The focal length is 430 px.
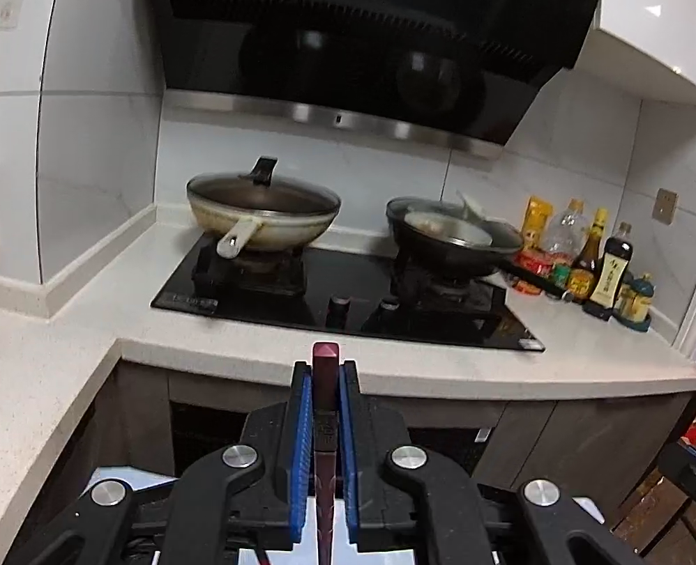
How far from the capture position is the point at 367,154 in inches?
43.39

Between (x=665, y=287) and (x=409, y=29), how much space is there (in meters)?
0.984

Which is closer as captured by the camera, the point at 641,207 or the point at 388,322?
the point at 388,322

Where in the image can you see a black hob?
[346,289]

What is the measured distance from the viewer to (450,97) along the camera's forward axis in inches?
37.08

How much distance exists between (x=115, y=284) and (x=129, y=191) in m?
0.278

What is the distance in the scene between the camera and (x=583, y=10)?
633mm

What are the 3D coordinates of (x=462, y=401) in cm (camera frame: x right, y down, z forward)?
(20.0, 20.8, 70.9)

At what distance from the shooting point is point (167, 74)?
34.51 inches

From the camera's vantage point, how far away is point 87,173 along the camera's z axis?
0.662 metres

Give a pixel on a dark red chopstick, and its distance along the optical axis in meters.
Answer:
(325,435), 0.118 meters

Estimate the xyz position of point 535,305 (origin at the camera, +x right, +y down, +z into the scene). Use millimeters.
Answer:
(491, 64, 1047)

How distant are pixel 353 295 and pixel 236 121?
0.555 metres

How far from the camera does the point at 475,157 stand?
113.0 cm

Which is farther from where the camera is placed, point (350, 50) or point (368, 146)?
point (368, 146)

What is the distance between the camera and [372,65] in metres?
0.882

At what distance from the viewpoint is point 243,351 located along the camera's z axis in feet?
2.084

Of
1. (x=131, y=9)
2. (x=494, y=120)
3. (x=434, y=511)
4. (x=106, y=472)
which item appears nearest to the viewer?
(x=434, y=511)

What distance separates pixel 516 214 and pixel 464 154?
25.1 cm
